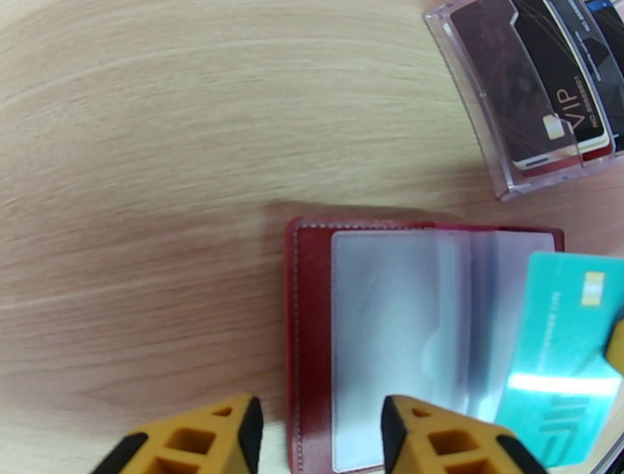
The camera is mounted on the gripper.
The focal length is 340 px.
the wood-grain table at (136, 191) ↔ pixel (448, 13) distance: 170 mm
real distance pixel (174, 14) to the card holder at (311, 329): 142 mm
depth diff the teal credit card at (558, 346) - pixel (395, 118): -48 mm
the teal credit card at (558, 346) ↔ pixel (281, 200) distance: 112 mm
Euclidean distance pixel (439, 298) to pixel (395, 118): 76 mm
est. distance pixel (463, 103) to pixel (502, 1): 62 mm
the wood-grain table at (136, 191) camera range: 109 mm
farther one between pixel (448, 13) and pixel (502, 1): pixel (448, 13)
